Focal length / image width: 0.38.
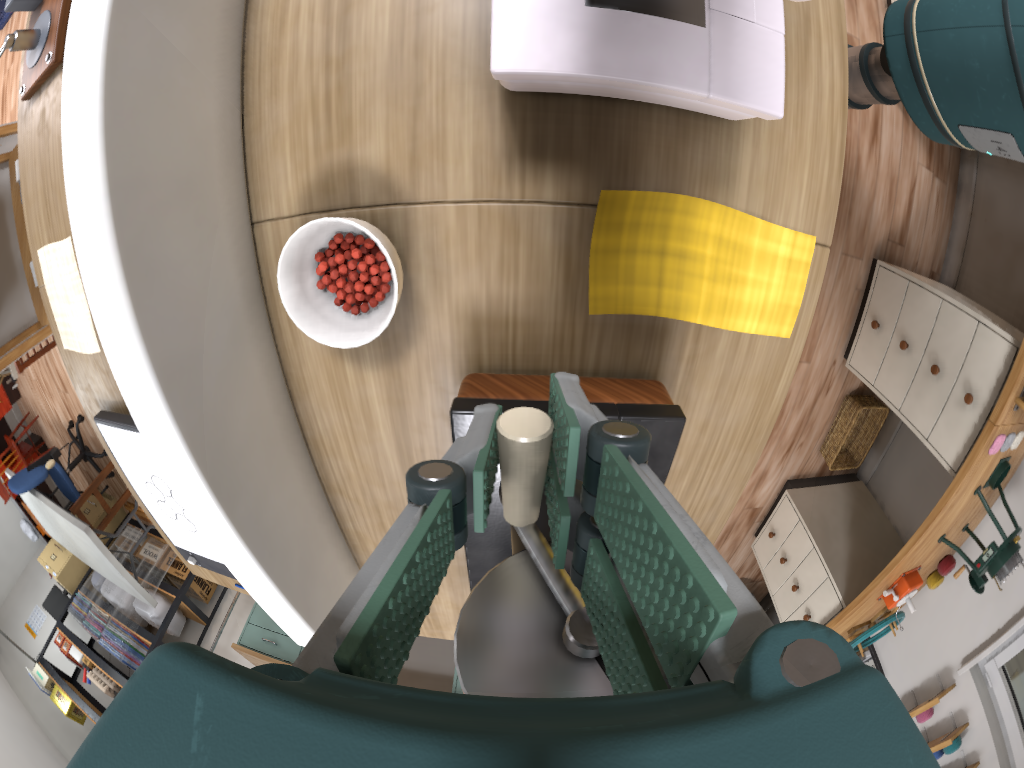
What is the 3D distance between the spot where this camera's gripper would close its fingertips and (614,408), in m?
0.13

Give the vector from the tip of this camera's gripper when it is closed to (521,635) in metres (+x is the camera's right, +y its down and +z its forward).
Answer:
(-0.001, 0.080, -0.026)

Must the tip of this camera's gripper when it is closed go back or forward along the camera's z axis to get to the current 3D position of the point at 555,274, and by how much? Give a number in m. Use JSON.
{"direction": "forward", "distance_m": 0.117}

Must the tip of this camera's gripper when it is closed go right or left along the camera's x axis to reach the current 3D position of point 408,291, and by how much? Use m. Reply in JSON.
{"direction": "left", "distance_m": 0.089}

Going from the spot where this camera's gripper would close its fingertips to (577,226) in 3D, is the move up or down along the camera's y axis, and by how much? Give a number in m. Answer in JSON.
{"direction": "up", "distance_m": 0.145}

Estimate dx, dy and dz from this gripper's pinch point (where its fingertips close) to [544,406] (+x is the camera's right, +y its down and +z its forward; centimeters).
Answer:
(1.8, -1.3, 10.8)

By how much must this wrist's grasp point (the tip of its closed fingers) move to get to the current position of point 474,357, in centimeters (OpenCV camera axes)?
(-3.7, -5.2, 15.8)

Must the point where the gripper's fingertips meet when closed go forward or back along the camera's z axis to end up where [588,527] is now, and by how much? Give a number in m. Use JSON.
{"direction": "back", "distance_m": 0.050}

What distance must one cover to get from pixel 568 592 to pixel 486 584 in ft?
0.13

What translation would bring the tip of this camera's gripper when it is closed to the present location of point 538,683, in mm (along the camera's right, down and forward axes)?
(5, 92, -46)

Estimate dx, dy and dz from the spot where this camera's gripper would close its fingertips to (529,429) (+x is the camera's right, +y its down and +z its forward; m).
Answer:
(0.002, -0.011, -0.015)

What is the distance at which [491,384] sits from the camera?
306mm

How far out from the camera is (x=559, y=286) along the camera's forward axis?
0.970ft

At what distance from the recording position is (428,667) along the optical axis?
82.34 inches

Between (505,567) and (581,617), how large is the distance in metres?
0.05

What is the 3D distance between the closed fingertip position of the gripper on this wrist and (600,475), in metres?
0.07

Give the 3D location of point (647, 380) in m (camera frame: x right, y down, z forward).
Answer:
(0.113, -0.003, 0.316)

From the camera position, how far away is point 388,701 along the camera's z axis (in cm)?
3.7

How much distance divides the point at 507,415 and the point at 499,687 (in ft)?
0.38

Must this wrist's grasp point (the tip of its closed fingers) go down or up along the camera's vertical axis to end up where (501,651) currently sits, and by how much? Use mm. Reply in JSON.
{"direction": "down", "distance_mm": 84}
